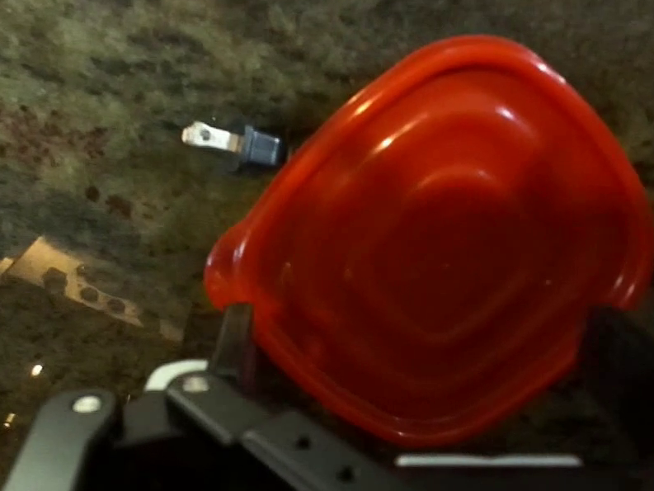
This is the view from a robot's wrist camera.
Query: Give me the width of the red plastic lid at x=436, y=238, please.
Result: about 155 mm
